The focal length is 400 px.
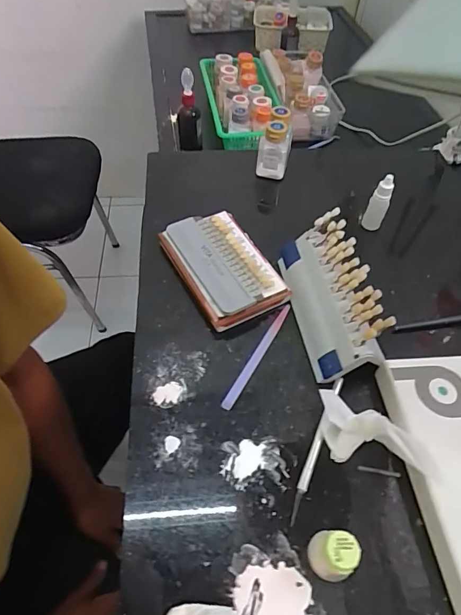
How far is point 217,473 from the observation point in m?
0.347

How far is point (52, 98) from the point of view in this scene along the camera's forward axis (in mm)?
1572

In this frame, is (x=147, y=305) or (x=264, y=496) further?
(x=147, y=305)

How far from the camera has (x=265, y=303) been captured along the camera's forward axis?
0.440m

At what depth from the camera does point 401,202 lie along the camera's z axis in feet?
2.370

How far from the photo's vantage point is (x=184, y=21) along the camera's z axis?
3.669ft

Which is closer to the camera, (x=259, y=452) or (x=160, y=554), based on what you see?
(x=160, y=554)

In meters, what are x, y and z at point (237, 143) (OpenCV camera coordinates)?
(0.013, -0.289, 0.716)

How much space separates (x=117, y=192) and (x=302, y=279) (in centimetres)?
142.0

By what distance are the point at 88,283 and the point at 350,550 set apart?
136.9 cm

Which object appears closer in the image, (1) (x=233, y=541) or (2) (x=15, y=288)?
(1) (x=233, y=541)

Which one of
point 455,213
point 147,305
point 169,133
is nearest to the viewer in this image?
point 147,305

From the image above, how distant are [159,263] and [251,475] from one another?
26.9 cm

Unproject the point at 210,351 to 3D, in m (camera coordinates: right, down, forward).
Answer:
(-0.020, 0.046, 0.419)

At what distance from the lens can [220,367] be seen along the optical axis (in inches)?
16.09

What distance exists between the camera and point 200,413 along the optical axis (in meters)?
0.377

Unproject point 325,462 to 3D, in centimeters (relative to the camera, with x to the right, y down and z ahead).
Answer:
(8.4, 13.6, 35.2)

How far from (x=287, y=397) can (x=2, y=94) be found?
70.68 inches

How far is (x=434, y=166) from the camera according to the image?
68.2cm

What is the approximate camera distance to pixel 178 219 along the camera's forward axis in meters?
0.492

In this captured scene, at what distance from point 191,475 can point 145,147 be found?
1.386 m

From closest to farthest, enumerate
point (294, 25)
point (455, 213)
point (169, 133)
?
point (455, 213) < point (169, 133) < point (294, 25)

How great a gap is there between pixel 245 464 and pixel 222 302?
16.0 cm
